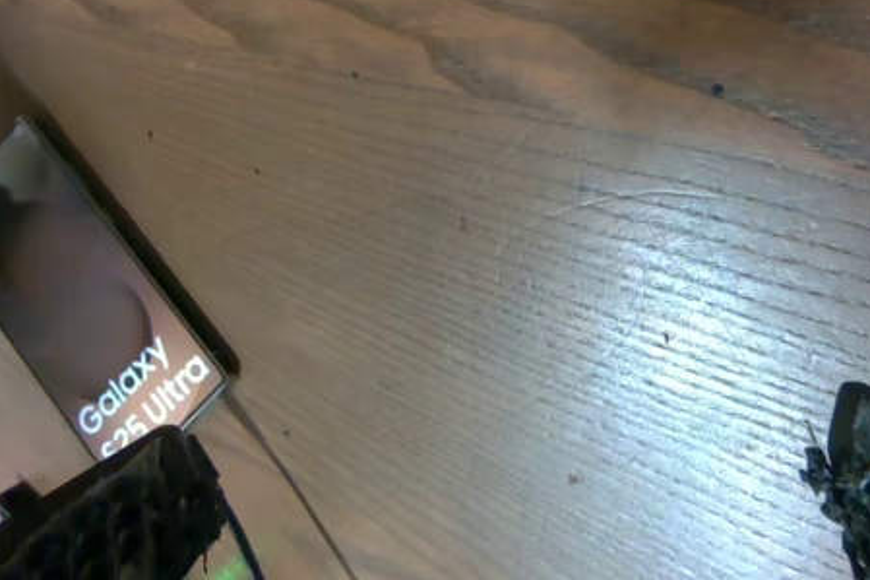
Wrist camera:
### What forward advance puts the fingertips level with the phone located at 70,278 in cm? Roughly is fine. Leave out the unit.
19

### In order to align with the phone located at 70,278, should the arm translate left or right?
left

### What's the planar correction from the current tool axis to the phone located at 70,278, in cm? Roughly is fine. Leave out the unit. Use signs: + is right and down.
[-20, 7]

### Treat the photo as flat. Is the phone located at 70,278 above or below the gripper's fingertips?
above

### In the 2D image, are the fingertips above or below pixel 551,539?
above

